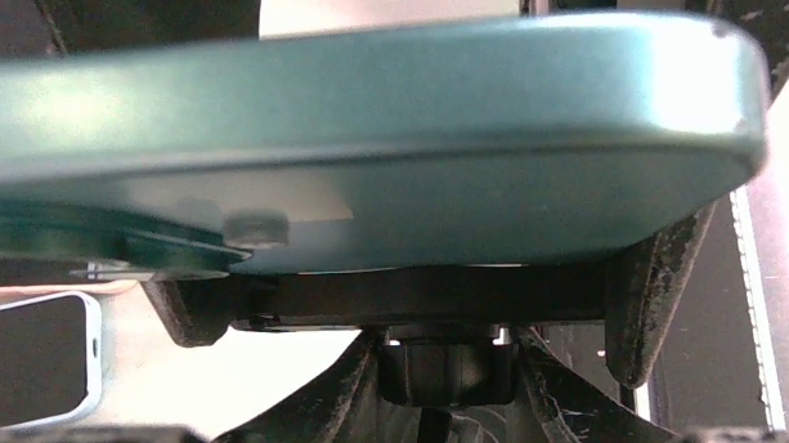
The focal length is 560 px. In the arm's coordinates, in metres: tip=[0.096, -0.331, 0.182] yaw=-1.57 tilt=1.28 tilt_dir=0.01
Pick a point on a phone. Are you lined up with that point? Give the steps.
Phone: at (7, 368)
Where the gripper would land if lowered vertically: (450, 327)
Offset right in the image: about -0.262 m
Offset up in the image: about 0.025 m (measured parallel to the ground, though from here the point appears below the landing spot)
Image right, in the arm's axes = (cos(yaw), sin(yaw)) = (cos(-1.57), sin(-1.57)) = (0.001, -1.000)
Image up, in the arm's axes = (-sin(yaw), cos(yaw)) = (1.000, 0.001)
Move = offset right * image right + offset up * image up = -0.262 * (0.001, -1.000) + 0.025 * (1.000, 0.001) = (0.025, 0.262) m
Goal = tip + move = (0.096, -0.331) + (0.025, 0.262) = (0.121, -0.069) m
Length of the move = sqrt(0.025^2 + 0.262^2) = 0.263 m
Lined up (within 0.02 m)? 0.263 >= 0.02, so no
